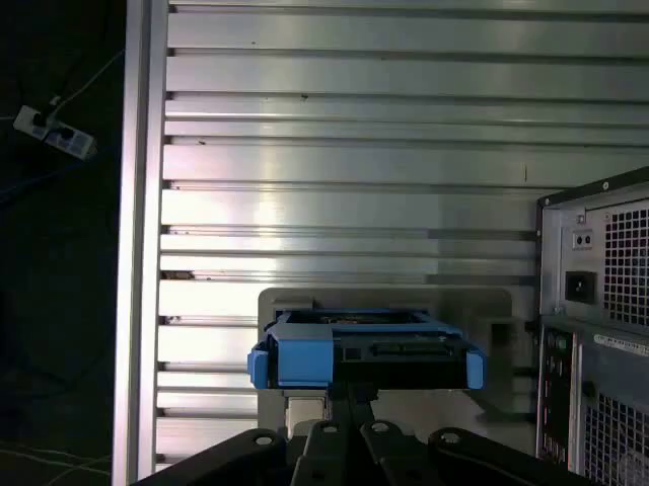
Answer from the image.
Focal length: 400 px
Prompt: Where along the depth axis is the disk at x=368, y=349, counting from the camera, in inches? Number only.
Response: 7.8

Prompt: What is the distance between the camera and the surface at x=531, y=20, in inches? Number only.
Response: 14.3

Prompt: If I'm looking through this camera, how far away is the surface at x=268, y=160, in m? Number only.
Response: 0.358

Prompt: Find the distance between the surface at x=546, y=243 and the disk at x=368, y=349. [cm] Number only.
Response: 23.1

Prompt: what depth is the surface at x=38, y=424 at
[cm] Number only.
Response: 116.0

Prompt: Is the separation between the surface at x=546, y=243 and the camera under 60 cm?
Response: Yes.

